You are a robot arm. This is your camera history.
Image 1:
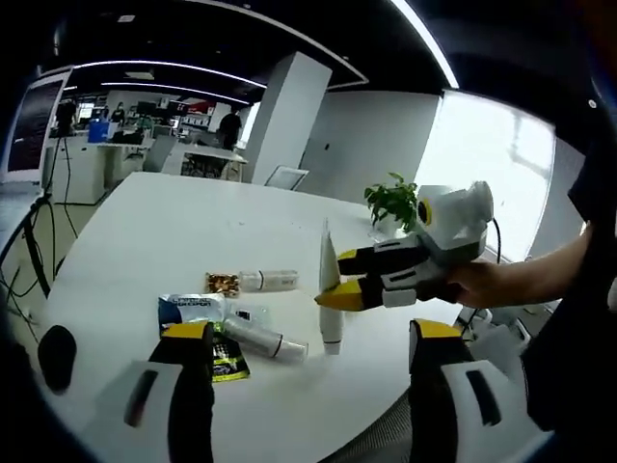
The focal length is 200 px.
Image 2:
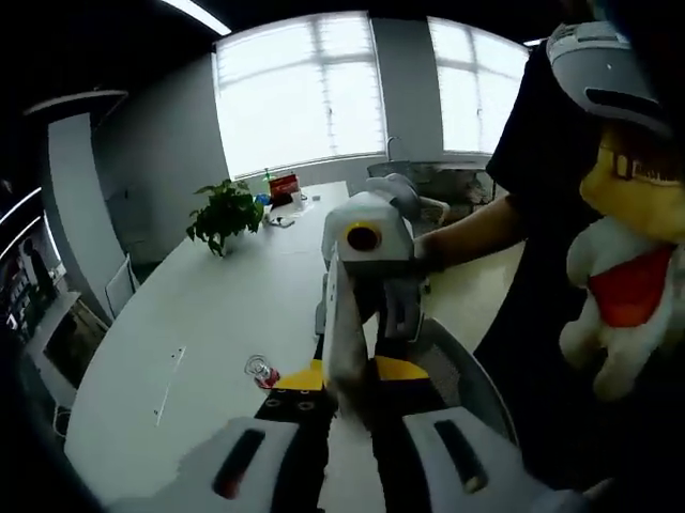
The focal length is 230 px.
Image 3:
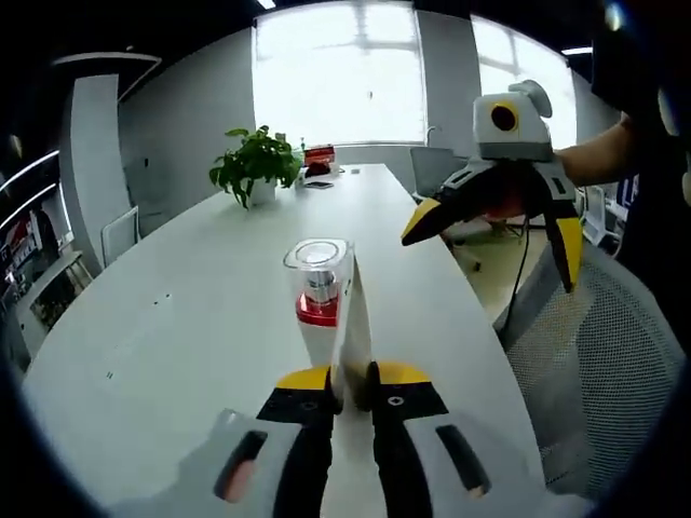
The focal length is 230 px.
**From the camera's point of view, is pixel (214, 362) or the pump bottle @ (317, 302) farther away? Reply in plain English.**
Pixel (214, 362) is farther.

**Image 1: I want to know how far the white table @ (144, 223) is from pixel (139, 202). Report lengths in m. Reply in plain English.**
About 0.166 m, straight-line.

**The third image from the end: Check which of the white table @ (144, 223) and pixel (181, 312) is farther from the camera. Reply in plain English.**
That would be the white table @ (144, 223).

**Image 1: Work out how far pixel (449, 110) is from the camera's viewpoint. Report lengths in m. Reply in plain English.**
About 1.968 m from the camera.

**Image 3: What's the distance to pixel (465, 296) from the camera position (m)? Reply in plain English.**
Around 0.334 m.

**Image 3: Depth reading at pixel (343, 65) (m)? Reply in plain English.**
Its depth is about 1.714 m.

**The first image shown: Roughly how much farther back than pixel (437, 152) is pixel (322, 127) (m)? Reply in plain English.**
Depth difference is 1.583 m.

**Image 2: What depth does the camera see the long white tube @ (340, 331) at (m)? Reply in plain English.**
Approximately 0.088 m.

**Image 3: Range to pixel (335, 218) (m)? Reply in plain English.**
It's roughly 0.671 m from the lens.

